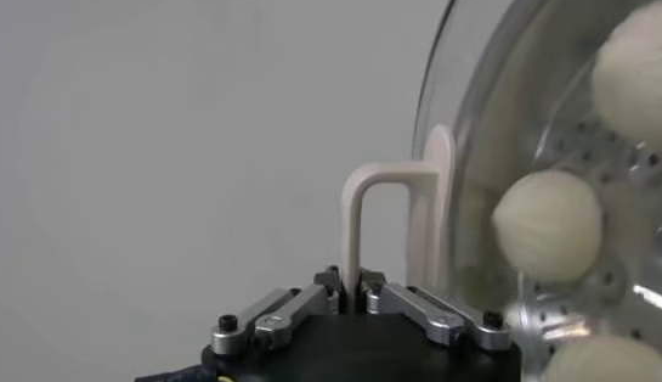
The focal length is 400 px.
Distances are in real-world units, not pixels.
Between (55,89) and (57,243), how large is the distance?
0.676ft

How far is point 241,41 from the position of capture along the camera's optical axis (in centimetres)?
48.4

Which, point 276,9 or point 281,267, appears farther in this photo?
point 281,267

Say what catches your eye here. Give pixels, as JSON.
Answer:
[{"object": "handle", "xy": [352, 214]}]

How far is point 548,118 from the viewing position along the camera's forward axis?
29.5 centimetres

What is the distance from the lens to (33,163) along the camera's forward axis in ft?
1.660

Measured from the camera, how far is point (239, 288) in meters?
0.570

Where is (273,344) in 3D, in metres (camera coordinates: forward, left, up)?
(0.152, 0.022, -0.058)

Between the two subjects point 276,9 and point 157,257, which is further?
point 157,257

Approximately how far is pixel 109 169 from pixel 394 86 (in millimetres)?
384

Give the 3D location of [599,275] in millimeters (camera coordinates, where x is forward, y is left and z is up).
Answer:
(248, -166, -52)

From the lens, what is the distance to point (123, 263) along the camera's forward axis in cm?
54.9

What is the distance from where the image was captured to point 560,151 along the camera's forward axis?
290mm

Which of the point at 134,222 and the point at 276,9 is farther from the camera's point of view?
the point at 134,222

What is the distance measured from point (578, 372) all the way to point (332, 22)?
0.429 meters

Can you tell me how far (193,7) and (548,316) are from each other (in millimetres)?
481

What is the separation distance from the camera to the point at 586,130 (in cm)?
27.1

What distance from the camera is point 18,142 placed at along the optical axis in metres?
0.498
